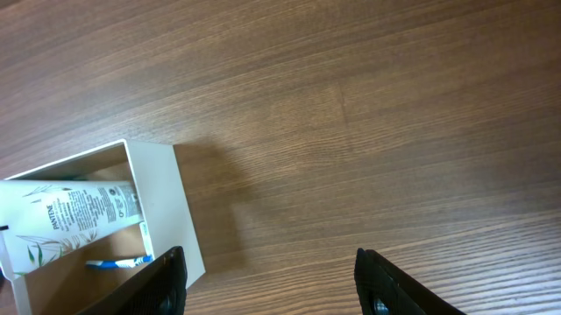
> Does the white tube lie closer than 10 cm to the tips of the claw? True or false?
False.
